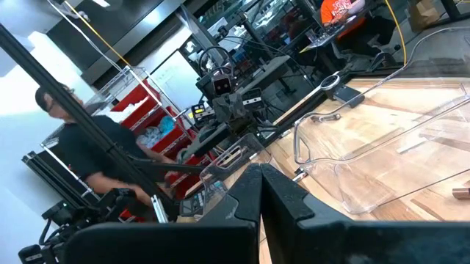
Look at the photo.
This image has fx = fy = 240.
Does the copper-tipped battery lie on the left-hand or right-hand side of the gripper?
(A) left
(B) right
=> B
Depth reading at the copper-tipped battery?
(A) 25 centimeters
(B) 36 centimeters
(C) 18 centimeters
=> A
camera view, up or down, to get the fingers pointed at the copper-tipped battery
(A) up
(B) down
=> B
